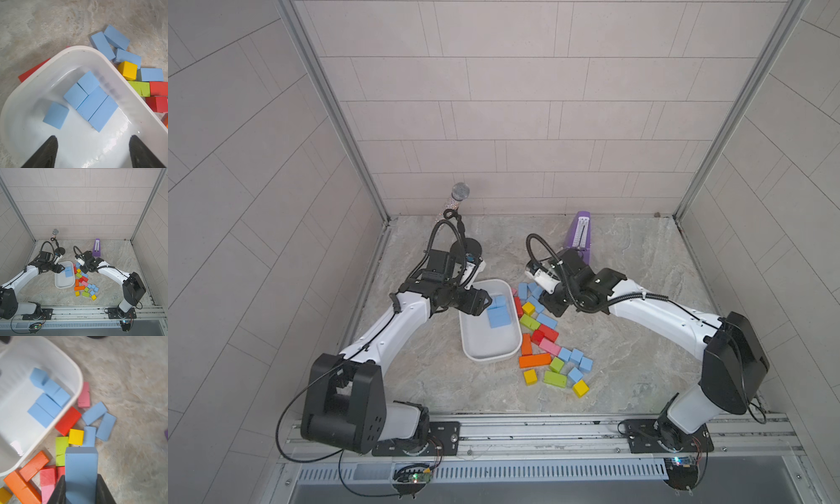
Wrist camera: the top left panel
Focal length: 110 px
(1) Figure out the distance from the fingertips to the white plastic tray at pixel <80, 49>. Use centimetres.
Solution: 11.0
